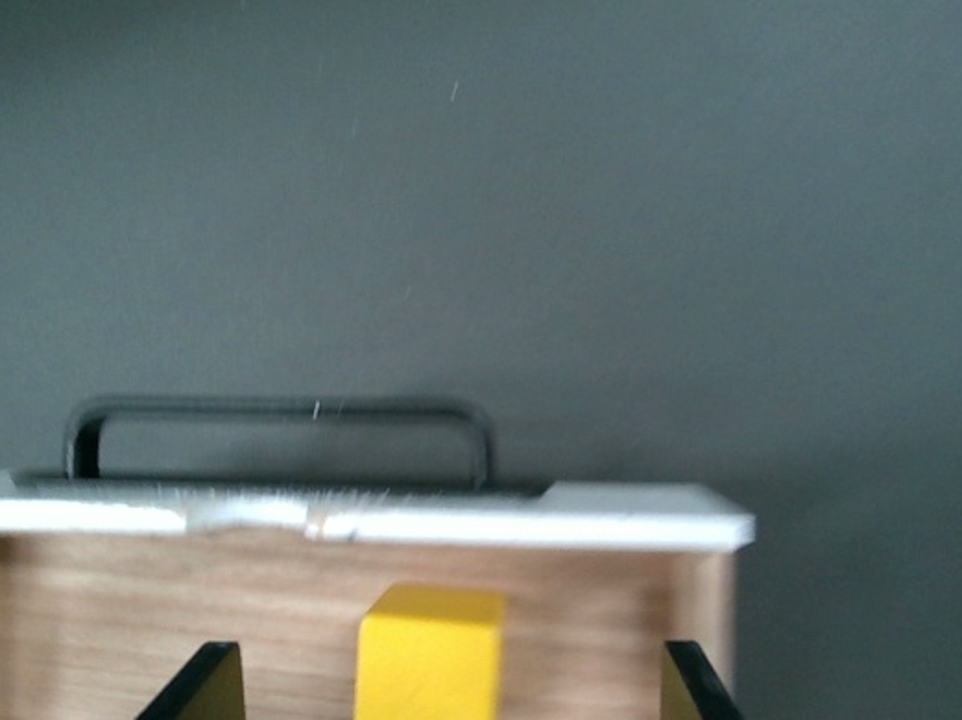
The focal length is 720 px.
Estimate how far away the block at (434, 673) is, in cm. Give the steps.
True span ≈ 4.9 cm
Edge pixels: (357, 667), (501, 679)
Span in pixels = √((501 − 357)² + (679 − 667)²) = 144 px
Distance from the camera = focal length × true span ÷ span in pixels = 720 × 4.9 ÷ 144 = 24.5 cm
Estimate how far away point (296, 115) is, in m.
0.404
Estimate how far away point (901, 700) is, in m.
0.407
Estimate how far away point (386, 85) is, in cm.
39.9
